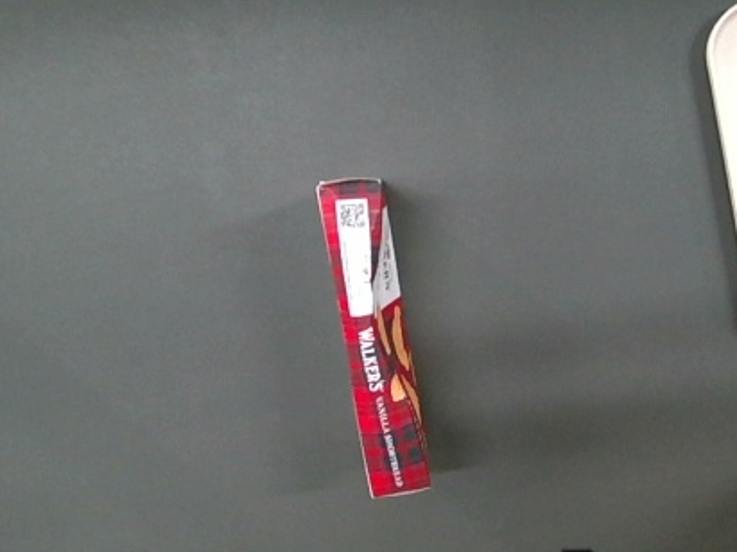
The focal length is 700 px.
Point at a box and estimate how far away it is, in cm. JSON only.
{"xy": [373, 336], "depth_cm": 43.7}
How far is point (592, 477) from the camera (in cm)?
57.4
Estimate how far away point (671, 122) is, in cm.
51.9
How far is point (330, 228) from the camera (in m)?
0.43
